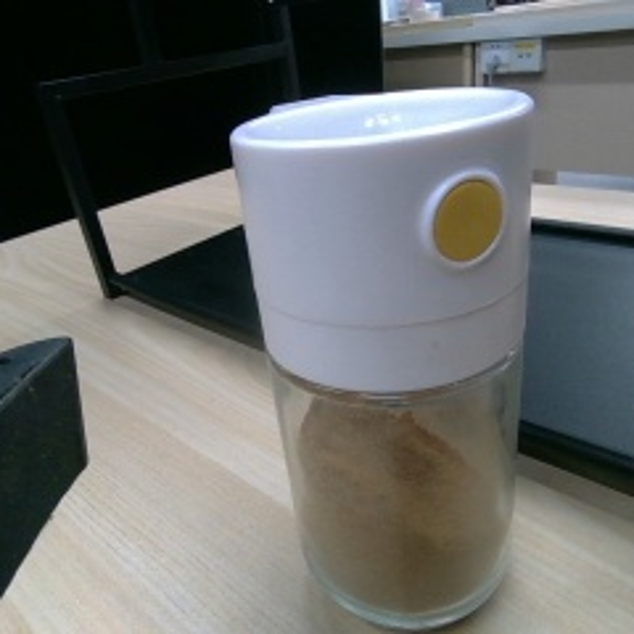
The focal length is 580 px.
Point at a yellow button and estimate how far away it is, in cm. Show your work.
Pixel: (468, 212)
Edges: (468, 180), (468, 260)
Apparent size = 260 - 180 = 80 px
Physical size ≈ 1.4 cm
Distance from the camera = focal length · physical size / apparent size = 580 · 1.4 / 80 = 10.2 cm
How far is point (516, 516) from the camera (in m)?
0.19
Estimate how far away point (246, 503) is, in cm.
21.6
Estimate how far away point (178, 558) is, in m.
0.20
